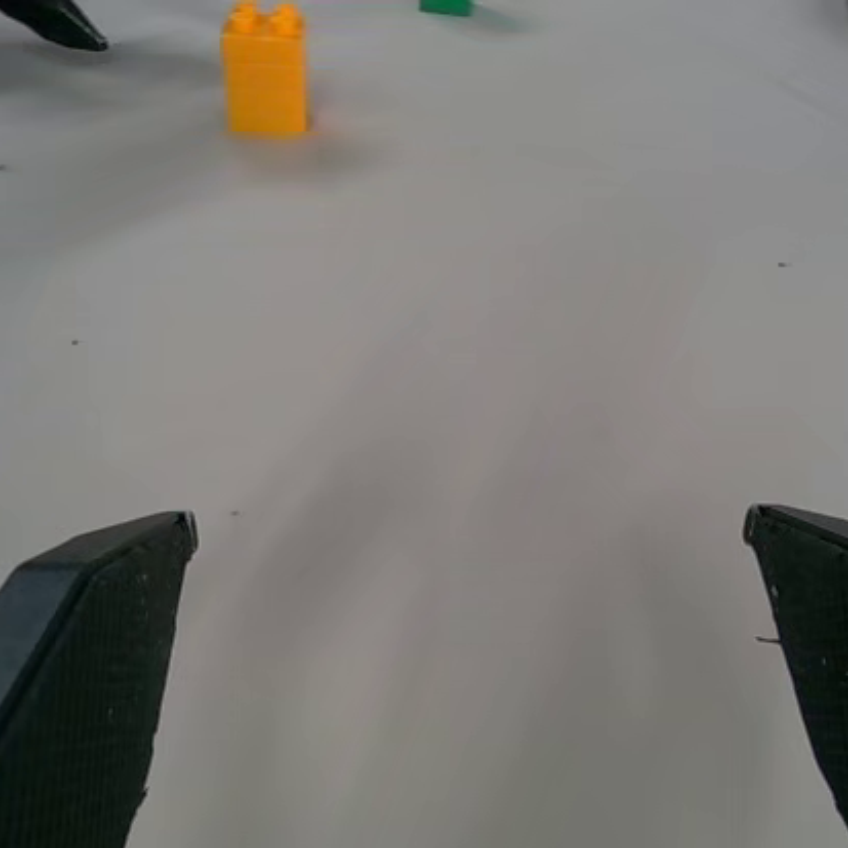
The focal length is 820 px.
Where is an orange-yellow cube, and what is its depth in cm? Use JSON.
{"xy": [265, 66], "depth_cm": 31.1}
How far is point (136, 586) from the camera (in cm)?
8.4
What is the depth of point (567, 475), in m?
0.196
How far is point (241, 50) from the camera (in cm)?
30.6
